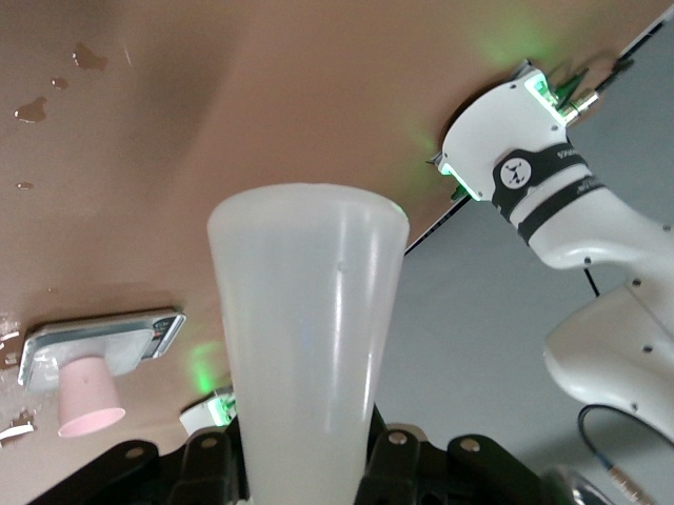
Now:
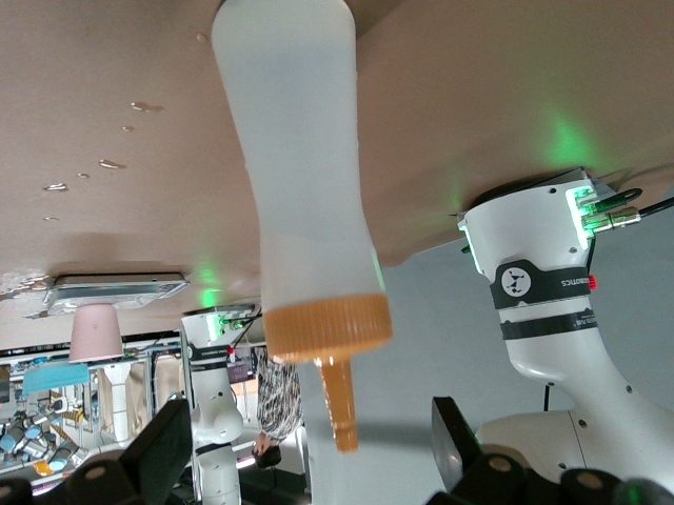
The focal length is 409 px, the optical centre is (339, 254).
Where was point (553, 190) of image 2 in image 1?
[513, 86]
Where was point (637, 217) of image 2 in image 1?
[595, 94]
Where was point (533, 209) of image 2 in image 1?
[503, 107]
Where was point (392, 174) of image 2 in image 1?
[365, 77]
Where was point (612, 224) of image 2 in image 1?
[577, 109]
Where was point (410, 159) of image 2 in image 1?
[378, 47]
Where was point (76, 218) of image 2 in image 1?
[52, 185]
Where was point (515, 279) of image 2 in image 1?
[514, 170]
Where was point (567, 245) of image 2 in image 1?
[547, 125]
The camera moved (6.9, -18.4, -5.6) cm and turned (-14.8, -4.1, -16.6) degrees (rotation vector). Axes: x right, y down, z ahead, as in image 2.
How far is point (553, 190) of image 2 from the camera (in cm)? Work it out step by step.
Same point in image 1: (513, 86)
Lens distortion: small
With the camera's turn undone = (513, 86) rotated by (14.8, 4.1, 16.6) degrees = (643, 13)
Disparity in y = 13 − 190 = -177 px
Pixels from centre = 13 − 254 = -241 px
Depth = (focal length × move down − pixels from centre × move ahead) / disparity = (409 × (-18.4) − (-241) × (-5.6)) / (-177) = (-7525.6 − 1349.6) / (-177) = -8875.2 / (-177) = 50.1 cm
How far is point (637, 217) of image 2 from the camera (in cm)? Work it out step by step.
Same point in image 1: (595, 94)
Lens distortion: small
With the camera's turn undone = (595, 94) rotated by (14.8, 4.1, 16.6) degrees = (734, 49)
Disparity in y = 49 − 217 = -168 px
Pixels from centre = 49 − 254 = -205 px
Depth = (focal length × move down − pixels from centre × move ahead) / disparity = (409 × (-18.4) − (-205) × (-5.6)) / (-168) = (-7525.6 − 1148) / (-168) = -8673.6 / (-168) = 51.6 cm
